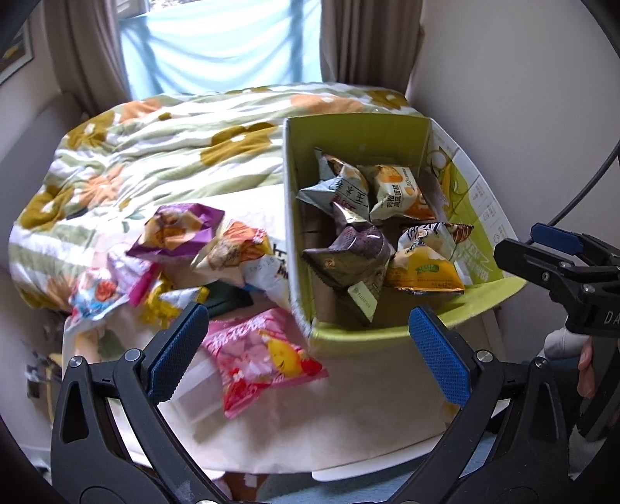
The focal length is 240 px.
distance between the surface at (x=142, y=311) and the table at (x=368, y=434) = 385 millimeters
camera distance difference the green box at (x=350, y=133) vs the surface at (x=378, y=396) = 120 millimeters
Euclidean distance the surface at (x=146, y=167) to the pink snack packet at (x=263, y=358) = 945 millimeters
lens-to-table at (x=368, y=434) distance = 223 millimeters
